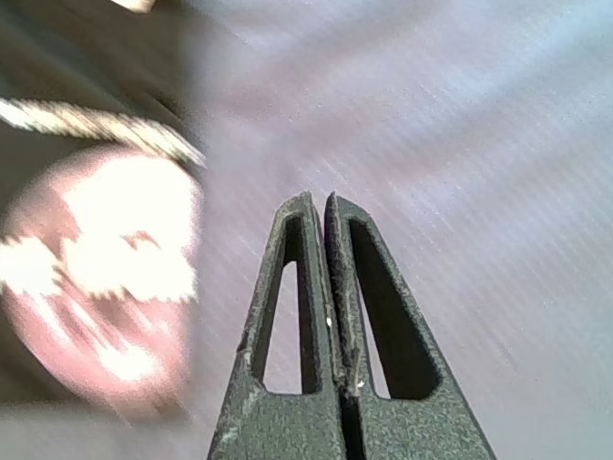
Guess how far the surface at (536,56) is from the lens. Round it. The surface at (536,56) is at a depth of 36 cm.
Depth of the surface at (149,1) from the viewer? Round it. Seen from the camera, the surface at (149,1) lies at a depth of 35 cm.
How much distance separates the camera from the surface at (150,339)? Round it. Seen from the camera, the surface at (150,339) lies at a depth of 31 cm.
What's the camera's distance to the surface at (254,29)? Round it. The camera is separated from the surface at (254,29) by 36 cm.
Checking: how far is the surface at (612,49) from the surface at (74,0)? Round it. Measured in 3D, the distance from the surface at (612,49) to the surface at (74,0) is 33 cm.
